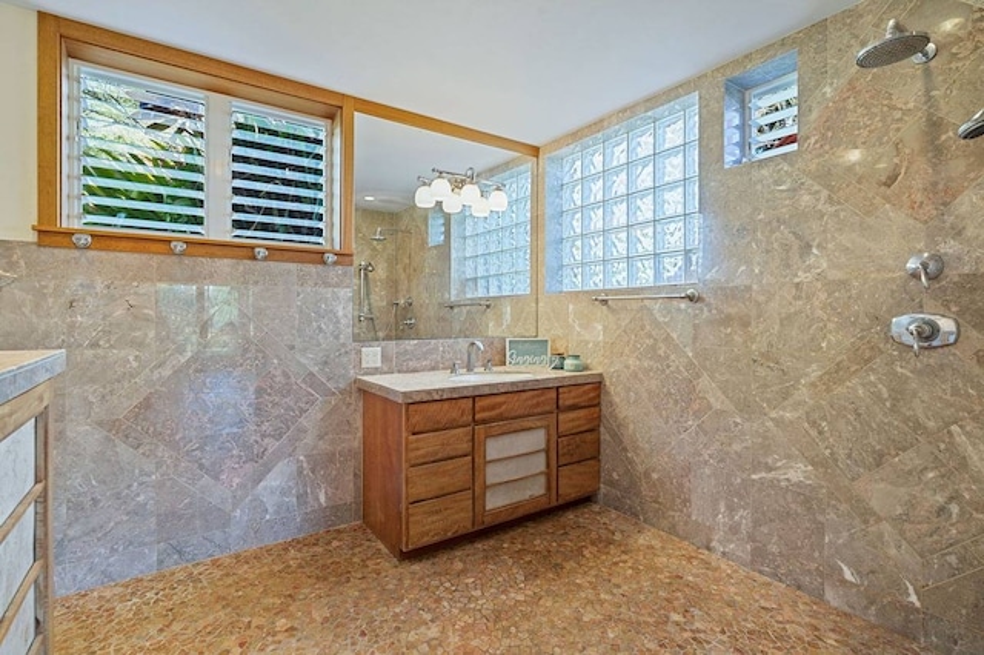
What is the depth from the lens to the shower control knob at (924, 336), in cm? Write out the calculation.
Opposite edges: (889, 334), (959, 334)
Real size parallel to the image plane ≈ 24.5 cm
Apparent size = 959 - 889 = 70 px
Focal length ≈ 470 px
Depth = focal length · real size / apparent size = 470 · 24.5 / 70 = 164.5 cm
